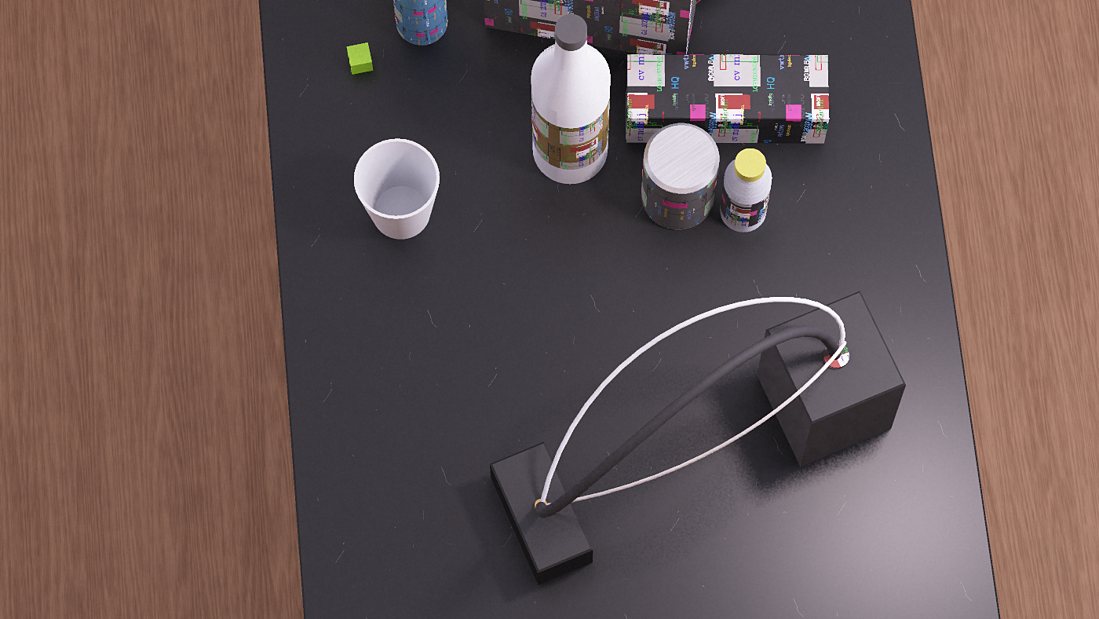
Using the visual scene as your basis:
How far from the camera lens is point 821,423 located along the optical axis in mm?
3017

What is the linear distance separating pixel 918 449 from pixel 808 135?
1.111 ft

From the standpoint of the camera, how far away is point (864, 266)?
3210 mm

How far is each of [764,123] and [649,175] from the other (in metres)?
0.150

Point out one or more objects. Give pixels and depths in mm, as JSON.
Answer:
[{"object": "bottle", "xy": [746, 191], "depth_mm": 3126}, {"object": "can", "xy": [680, 176], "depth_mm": 3124}]

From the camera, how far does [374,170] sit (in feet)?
10.451

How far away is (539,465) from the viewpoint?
309.1 cm

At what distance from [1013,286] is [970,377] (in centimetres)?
12.9

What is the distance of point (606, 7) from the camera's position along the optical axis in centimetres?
319.0

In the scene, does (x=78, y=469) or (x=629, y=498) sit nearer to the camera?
(x=629, y=498)

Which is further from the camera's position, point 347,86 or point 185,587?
point 185,587

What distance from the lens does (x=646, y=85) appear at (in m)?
3.202

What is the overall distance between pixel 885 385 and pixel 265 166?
1167 millimetres

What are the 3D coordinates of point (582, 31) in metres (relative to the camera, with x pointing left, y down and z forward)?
(-0.031, -0.256, 2.965)

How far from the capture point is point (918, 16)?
4004 millimetres

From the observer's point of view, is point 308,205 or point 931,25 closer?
point 308,205

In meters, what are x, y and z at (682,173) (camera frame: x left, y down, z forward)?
(-0.129, -0.133, 3.125)

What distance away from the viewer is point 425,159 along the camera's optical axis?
3.162m
